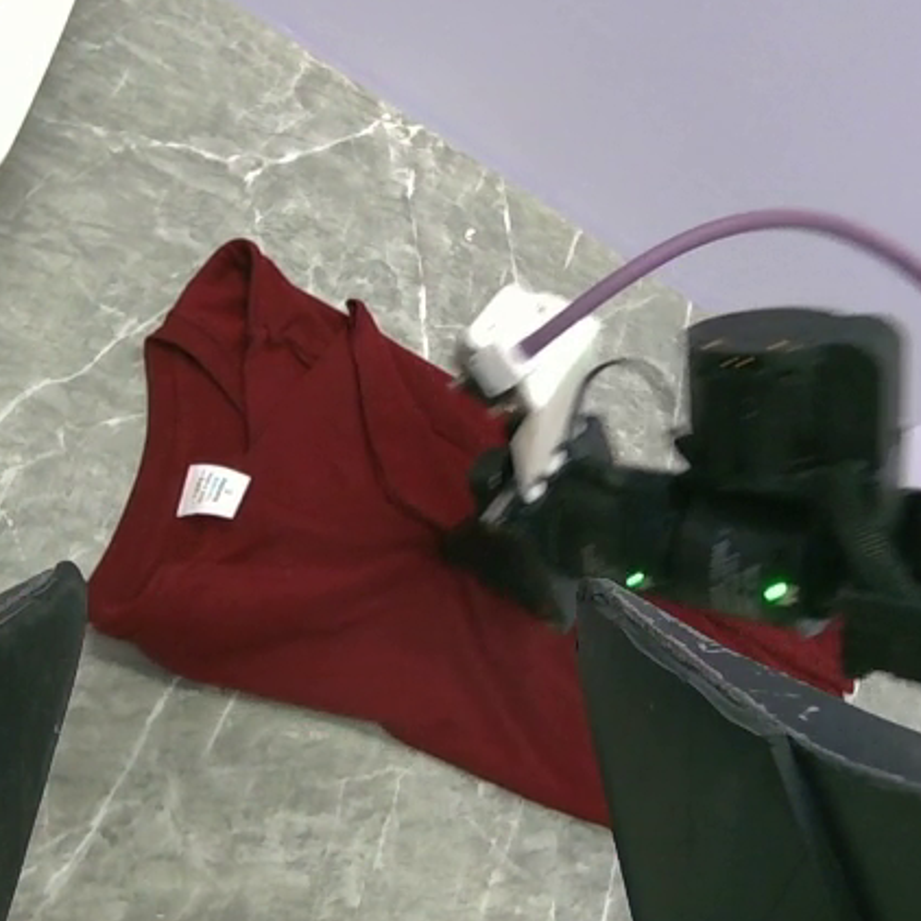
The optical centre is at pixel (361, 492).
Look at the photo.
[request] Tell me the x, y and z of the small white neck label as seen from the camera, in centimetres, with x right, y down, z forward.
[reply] (-7.3, -0.2, 43.5)
